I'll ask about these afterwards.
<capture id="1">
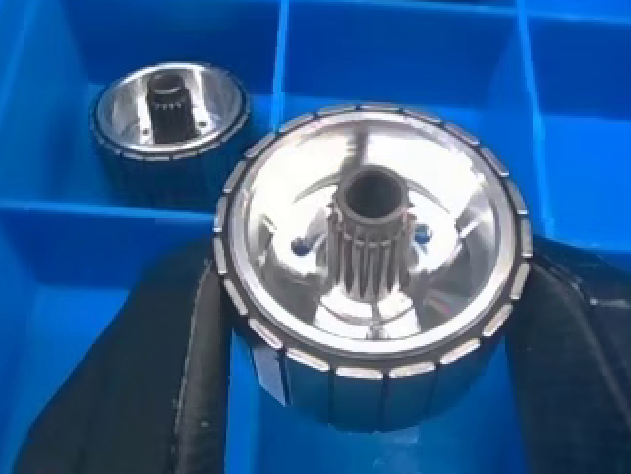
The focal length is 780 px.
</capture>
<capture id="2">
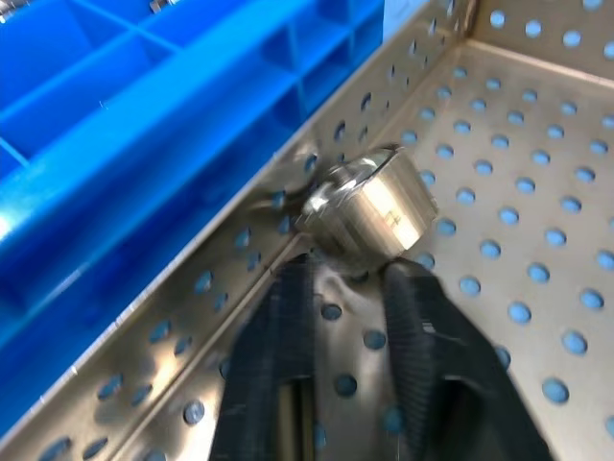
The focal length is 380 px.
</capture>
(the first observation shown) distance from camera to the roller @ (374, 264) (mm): 92
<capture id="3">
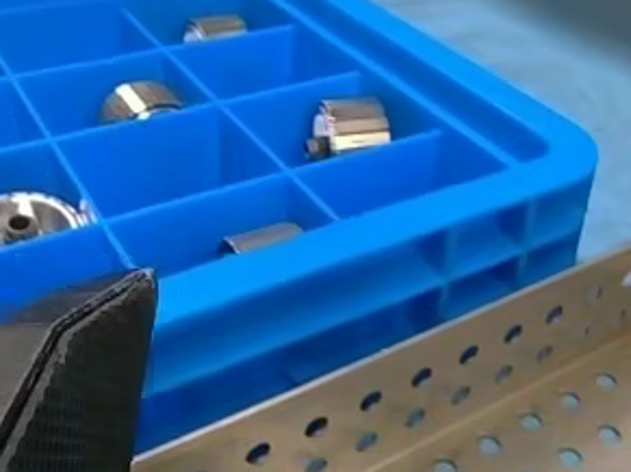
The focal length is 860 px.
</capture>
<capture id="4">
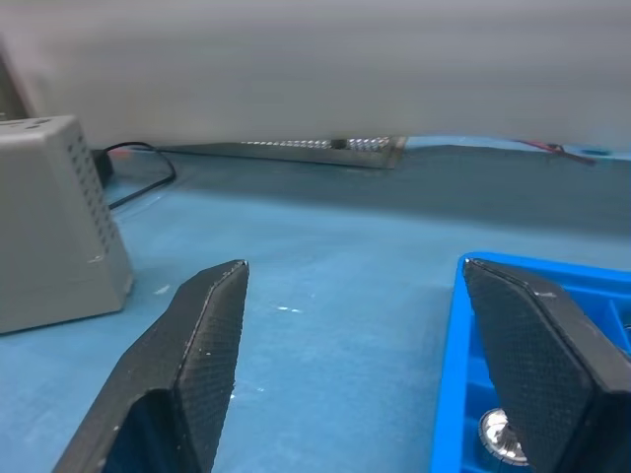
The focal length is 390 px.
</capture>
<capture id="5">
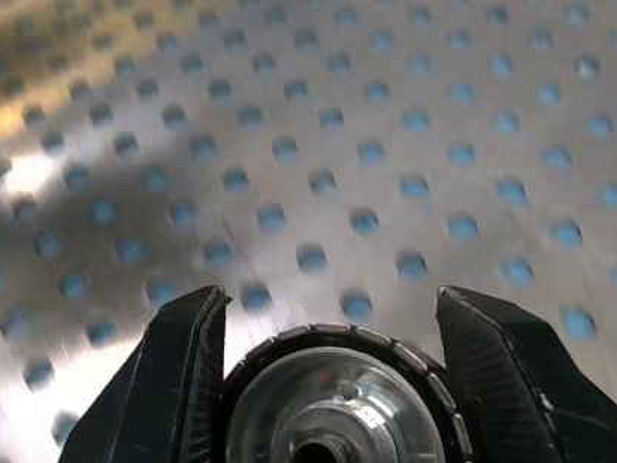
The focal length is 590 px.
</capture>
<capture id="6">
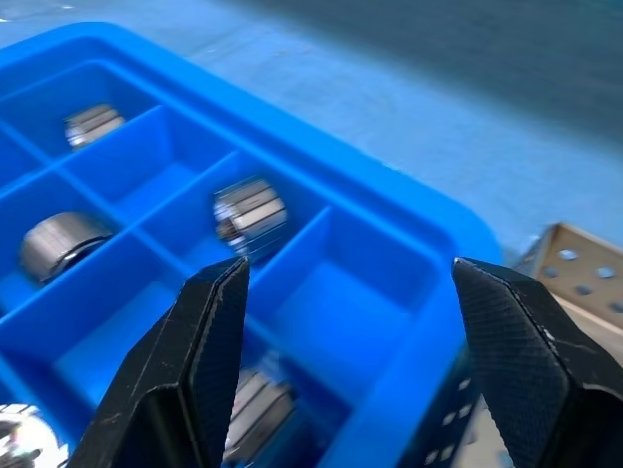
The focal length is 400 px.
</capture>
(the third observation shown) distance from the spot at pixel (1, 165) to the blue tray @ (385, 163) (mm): 115
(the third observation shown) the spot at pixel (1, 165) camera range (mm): 259
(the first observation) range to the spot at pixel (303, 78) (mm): 173
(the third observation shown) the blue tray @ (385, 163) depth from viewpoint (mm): 262
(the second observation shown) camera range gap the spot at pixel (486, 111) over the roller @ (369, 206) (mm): 54
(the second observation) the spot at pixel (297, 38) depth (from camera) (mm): 108
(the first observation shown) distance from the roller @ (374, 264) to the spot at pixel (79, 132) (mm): 102
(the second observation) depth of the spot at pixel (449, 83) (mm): 158
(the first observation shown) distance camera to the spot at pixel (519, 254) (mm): 93
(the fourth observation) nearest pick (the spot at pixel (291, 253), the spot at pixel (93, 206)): spot at pixel (93, 206)
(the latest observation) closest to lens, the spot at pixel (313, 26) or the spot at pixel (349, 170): spot at pixel (349, 170)
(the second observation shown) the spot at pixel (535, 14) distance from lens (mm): 150
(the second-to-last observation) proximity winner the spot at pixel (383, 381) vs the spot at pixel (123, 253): spot at pixel (383, 381)
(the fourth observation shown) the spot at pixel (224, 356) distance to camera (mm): 82
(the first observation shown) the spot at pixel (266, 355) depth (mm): 92
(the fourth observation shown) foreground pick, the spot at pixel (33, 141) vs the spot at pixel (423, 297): spot at pixel (33, 141)
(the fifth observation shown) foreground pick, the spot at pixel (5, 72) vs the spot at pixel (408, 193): spot at pixel (408, 193)
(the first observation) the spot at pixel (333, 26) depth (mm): 162
